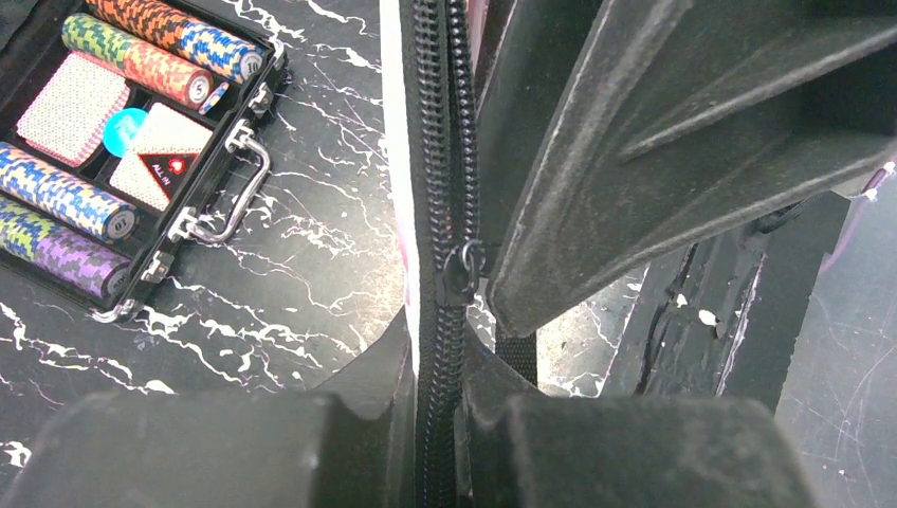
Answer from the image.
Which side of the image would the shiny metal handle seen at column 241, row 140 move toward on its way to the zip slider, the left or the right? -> right
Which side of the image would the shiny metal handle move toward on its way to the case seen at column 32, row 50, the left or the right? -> left
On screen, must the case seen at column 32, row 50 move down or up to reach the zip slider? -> down
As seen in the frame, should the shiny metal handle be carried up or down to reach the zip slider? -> down
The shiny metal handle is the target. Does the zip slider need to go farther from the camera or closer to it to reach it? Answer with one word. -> farther
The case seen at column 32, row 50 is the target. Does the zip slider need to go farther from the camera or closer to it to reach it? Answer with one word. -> farther
